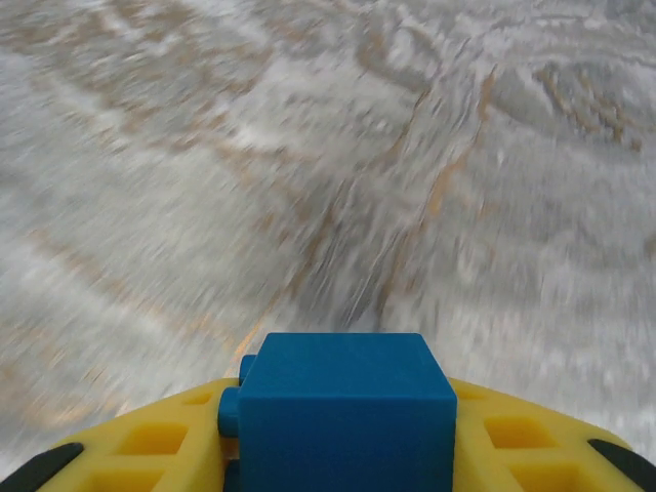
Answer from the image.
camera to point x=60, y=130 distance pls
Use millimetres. 121 millimetres
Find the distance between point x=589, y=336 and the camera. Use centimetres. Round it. 13 centimetres
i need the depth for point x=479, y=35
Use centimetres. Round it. 12 centimetres
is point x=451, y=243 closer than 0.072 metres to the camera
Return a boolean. False
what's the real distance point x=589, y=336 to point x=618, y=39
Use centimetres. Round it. 9 centimetres
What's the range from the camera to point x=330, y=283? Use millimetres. 126 millimetres
